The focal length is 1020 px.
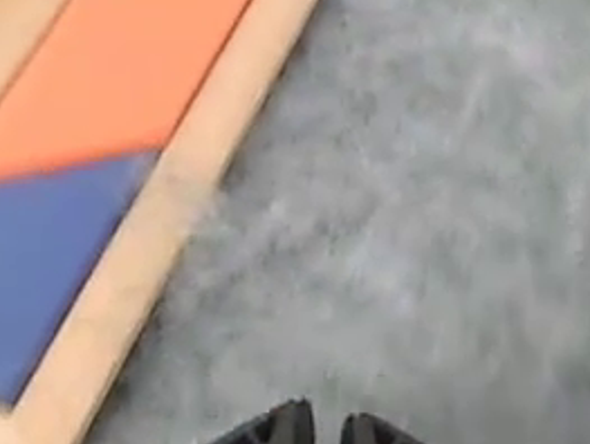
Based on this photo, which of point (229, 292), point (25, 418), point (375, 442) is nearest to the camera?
point (375, 442)

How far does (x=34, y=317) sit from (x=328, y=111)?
0.210 ft

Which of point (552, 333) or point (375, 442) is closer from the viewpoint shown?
point (375, 442)

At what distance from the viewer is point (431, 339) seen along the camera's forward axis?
171 millimetres

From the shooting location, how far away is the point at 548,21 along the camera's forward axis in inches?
7.96

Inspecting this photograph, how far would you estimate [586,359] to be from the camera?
17.6cm

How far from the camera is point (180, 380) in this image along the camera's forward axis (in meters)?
0.159

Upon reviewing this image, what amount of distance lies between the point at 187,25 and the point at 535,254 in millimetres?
73

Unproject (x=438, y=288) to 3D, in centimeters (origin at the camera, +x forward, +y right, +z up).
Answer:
(17.5, 2.5, -1.1)

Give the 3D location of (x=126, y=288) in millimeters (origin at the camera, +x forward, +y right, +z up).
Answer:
(155, -25, -10)

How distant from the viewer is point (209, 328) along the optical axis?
0.537 ft

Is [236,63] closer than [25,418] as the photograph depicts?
No

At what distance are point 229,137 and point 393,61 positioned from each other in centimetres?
4.1

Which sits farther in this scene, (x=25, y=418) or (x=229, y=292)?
(x=229, y=292)

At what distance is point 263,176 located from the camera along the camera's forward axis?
0.576 feet

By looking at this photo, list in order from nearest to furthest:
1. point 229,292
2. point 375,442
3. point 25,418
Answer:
point 375,442, point 25,418, point 229,292

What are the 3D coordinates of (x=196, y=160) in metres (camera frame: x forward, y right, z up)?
(0.163, -0.016, 0.010)

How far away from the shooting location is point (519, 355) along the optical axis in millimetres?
174

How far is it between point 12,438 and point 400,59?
0.317 ft

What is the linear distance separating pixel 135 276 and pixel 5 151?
27 millimetres

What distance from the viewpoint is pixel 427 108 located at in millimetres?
188

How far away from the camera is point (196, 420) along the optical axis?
157 mm
